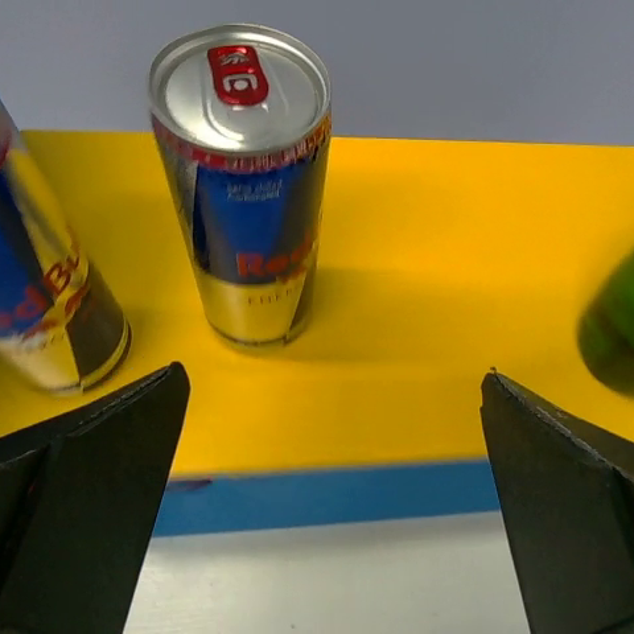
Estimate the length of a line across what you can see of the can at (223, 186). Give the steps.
True span: about 4.8 cm
Opposite edges: (169, 188), (324, 183)
Span in pixels = sqrt((324 - 169)^2 + (188 - 183)^2) = 155 px
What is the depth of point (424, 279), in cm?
27.9
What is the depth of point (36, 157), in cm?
28.5
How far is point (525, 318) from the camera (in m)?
0.28
